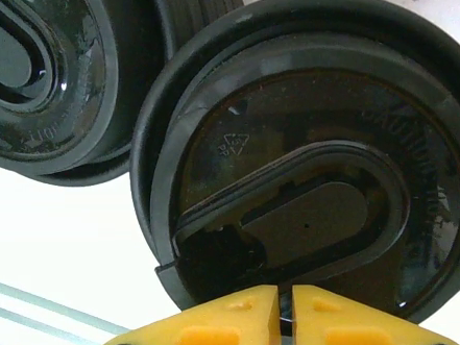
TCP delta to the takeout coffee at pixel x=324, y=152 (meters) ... right by 0.008, up by 0.038, forward by 0.001
